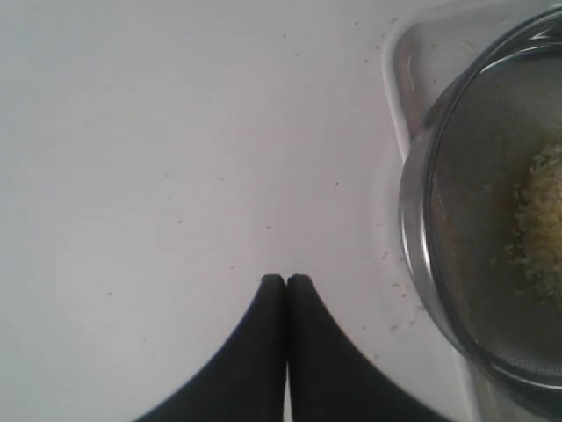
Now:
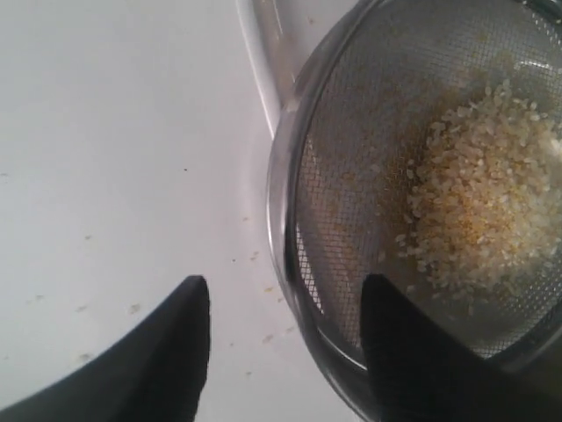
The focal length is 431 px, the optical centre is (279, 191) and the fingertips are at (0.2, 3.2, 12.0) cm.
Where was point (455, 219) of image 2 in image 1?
[557, 233]
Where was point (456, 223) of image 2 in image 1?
[558, 237]
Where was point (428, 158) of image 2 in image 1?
[532, 183]
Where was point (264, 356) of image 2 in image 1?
[391, 342]
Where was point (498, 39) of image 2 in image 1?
out of view
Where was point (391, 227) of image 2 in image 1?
[500, 238]
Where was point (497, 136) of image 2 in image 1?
out of view
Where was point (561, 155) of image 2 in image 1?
out of view
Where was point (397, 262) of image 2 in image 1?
[506, 269]
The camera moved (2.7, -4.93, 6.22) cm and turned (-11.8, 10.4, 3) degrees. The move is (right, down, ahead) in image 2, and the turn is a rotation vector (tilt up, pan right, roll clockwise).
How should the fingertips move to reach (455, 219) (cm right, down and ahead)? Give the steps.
In image 1: (557, 233)
Lens distortion: small
Without the rotation = (557, 233) rotated by (11.8, -10.4, -3) degrees = (457, 133)
Parallax in y = 133 − 219 = -86 px
Pixels from centre = 133 − 191 = -58 px
Depth = (focal length × move down − pixels from centre × move ahead) ÷ parallax = (431 × (-4.93) − (-58) × 6.22) ÷ (-86) = (-2124.83 − (-360.76)) ÷ (-86) = -1764.07 ÷ (-86) = 20.5 cm
Right of the camera = (x − centre x) × depth ÷ focal length = (455 − 279) × 20.5 ÷ 431 = 8.4 cm
Down from the camera = (y − centre y) × depth ÷ focal length = (219 − 191) × 20.5 ÷ 431 = 1.3 cm
From the fingertips = (right, down, depth) − fingertips = (8.4, 1.3, 20.5) − (0.2, 3.2, 12.0) = (8.2, -1.9, 8.5) cm
Between the fingers? no
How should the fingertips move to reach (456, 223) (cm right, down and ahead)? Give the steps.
In image 1: (558, 237)
Lens distortion: small
Without the rotation = (558, 237) rotated by (11.8, -10.4, -3) degrees = (458, 136)
Parallax in y = 136 − 223 = -87 px
Pixels from centre = 136 − 191 = -55 px
Depth = (focal length × move down − pixels from centre × move ahead) ÷ parallax = (431 × (-4.93) − (-55) × 6.22) ÷ (-87) = (-2124.83 − (-342.1)) ÷ (-87) = -1782.73 ÷ (-87) = 20.5 cm
Right of the camera = (x − centre x) × depth ÷ focal length = (456 − 279) × 20.5 ÷ 431 = 8.4 cm
Down from the camera = (y − centre y) × depth ÷ focal length = (223 − 191) × 20.5 ÷ 431 = 1.5 cm
From the fingertips = (right, down, depth) − fingertips = (8.4, 1.5, 20.5) − (0.2, 3.2, 12.0) = (8.2, -1.7, 8.5) cm
Between the fingers? no
